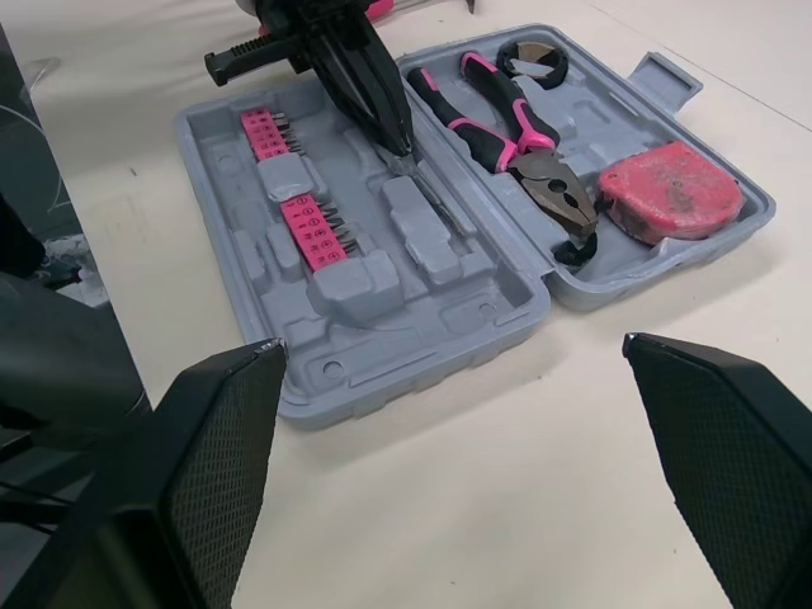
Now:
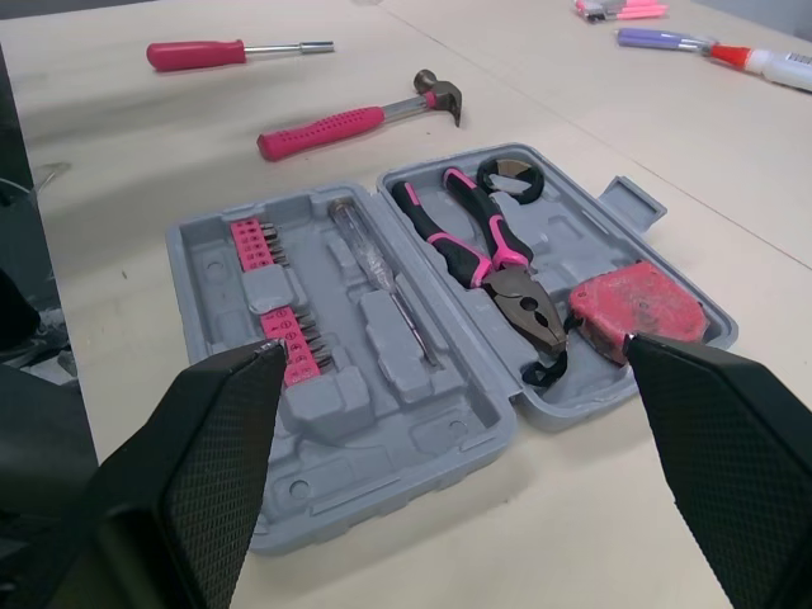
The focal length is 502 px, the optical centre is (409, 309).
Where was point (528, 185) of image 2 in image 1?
[551, 69]
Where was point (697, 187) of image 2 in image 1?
[731, 68]
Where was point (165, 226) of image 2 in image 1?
[170, 116]
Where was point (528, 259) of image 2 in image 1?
[555, 142]
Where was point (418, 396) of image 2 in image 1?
[447, 278]
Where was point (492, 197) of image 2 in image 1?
[515, 81]
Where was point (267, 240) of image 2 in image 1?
[280, 130]
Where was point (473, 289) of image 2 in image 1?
[499, 174]
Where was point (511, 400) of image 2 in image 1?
[543, 278]
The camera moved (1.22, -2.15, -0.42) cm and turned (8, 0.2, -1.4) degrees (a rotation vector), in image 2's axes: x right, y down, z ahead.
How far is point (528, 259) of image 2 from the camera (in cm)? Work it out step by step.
Same point in image 1: (555, 142)
Lens distortion: small
Without the rotation = (555, 142) rotated by (-8, -0.2, 1.4) degrees = (551, 220)
Parallax in y = 220 − 259 = -39 px
Pixels from centre = 220 − 309 = -89 px
Depth = (focal length × move down − pixels from centre × move ahead) / parallax = (502 × (-2.15) − (-89) × (-0.42)) / (-39) = (-1079.3 − 37.38) / (-39) = -1116.68 / (-39) = 28.6 cm
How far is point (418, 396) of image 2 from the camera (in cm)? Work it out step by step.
Same point in image 1: (447, 278)
Lens distortion: small
Without the rotation = (447, 278) rotated by (-8, -0.2, 1.4) degrees = (445, 349)
Parallax in y = 349 − 396 = -47 px
Pixels from centre = 349 − 309 = 40 px
Depth = (focal length × move down − pixels from centre × move ahead) / parallax = (502 × (-2.15) − 40 × (-0.42)) / (-47) = (-1079.3 − (-16.8)) / (-47) = -1062.5 / (-47) = 22.6 cm
